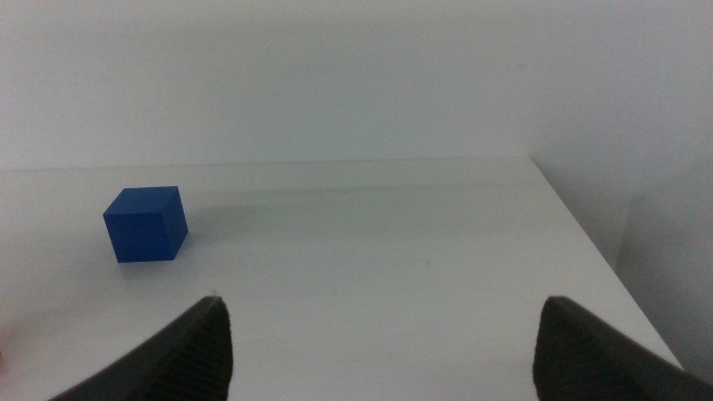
Question: Tell me which way, left or right, the TCP should go for the blue cube.
Answer: left

